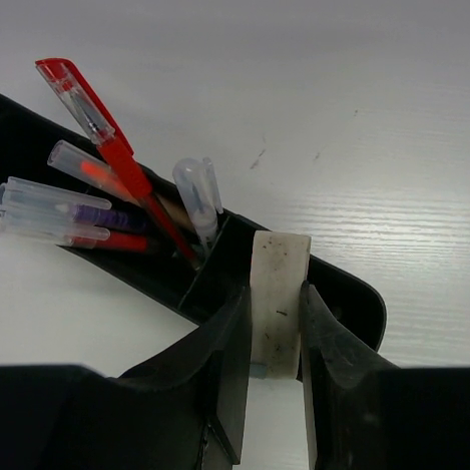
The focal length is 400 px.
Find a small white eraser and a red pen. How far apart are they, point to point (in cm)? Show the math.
Small white eraser: at (281, 256), depth ≈ 14.4 cm
Red pen: at (60, 72), depth ≈ 14.6 cm
Gap across the image ≈ 10.7 cm
Depth gap = 14.6 - 14.4 = 0.2 cm
Straight-line distance = √(gap across the image² + depth gap²) = √(10.7² + 0.2²) = 10.7 cm
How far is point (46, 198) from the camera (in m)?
0.169
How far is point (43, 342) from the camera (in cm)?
27.4
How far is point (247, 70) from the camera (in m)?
0.298
